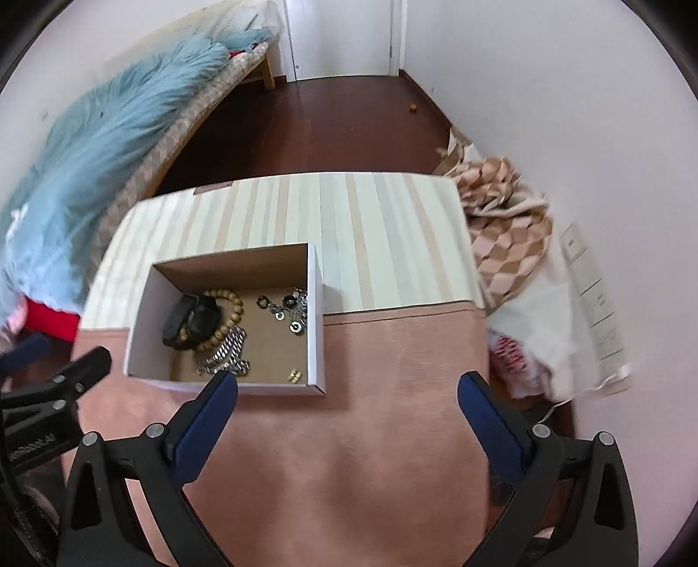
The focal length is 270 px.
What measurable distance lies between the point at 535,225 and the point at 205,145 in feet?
5.455

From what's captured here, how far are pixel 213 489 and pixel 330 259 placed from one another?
27.9cm

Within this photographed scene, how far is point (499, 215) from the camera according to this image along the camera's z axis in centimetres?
60.6

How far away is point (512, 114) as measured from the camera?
0.624 m

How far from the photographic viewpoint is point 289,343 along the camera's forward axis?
25.7 centimetres

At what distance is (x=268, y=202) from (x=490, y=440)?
36.4 cm

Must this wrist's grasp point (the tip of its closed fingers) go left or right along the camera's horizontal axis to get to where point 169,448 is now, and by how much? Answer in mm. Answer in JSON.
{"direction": "left", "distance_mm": 54}

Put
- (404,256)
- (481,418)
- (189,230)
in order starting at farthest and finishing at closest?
1. (189,230)
2. (404,256)
3. (481,418)

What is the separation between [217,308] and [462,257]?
11.32 inches

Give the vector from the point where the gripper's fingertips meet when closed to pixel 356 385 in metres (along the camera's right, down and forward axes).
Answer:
(0.007, 0.045, 0.108)

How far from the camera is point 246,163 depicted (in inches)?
43.82

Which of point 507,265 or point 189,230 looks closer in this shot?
point 189,230

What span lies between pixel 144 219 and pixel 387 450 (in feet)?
1.632

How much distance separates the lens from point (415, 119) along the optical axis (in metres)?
1.277

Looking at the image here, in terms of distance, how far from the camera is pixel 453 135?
30.28 inches

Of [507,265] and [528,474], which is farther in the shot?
[507,265]

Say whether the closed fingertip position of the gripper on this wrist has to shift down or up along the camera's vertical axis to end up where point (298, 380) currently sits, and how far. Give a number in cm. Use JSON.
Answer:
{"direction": "down", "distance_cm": 4.1}

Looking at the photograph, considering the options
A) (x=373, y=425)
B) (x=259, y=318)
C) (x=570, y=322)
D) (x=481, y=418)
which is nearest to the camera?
(x=481, y=418)

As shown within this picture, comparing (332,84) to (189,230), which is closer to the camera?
(189,230)

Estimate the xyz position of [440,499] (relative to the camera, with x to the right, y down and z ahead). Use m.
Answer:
(0.085, 0.185, 0.183)

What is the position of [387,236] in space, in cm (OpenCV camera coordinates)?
(4.8, -7.2, 31.3)

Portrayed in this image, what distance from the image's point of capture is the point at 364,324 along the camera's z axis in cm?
26.4

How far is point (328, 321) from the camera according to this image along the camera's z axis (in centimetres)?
26.7

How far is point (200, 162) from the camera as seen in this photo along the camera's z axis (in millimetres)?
1162

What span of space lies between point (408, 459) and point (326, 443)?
0.076 meters

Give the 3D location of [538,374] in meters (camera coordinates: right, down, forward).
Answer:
(0.433, 0.176, 0.477)

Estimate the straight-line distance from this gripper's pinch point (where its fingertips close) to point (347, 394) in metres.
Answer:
0.117
